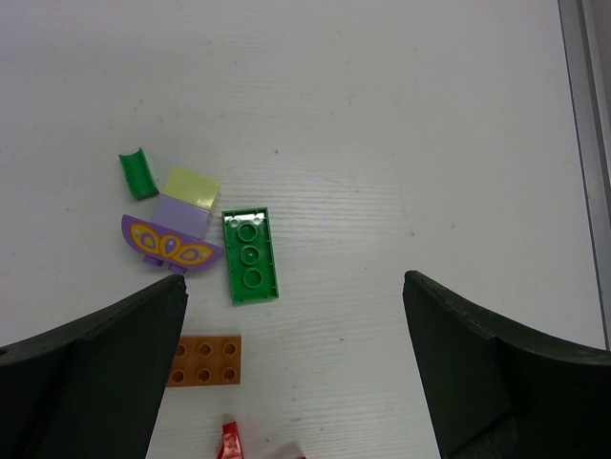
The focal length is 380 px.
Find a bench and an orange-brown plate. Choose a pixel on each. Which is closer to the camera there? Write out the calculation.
Bench: at (382, 115), depth ~ 30.9 cm
Orange-brown plate: at (201, 360), depth ~ 24.5 cm
Comparison: 24.5 < 30.9
Closer to the camera: orange-brown plate
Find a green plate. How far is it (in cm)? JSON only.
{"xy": [252, 256], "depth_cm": 26.5}
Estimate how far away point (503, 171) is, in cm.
32.8
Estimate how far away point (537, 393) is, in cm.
6.2
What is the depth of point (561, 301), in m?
0.324
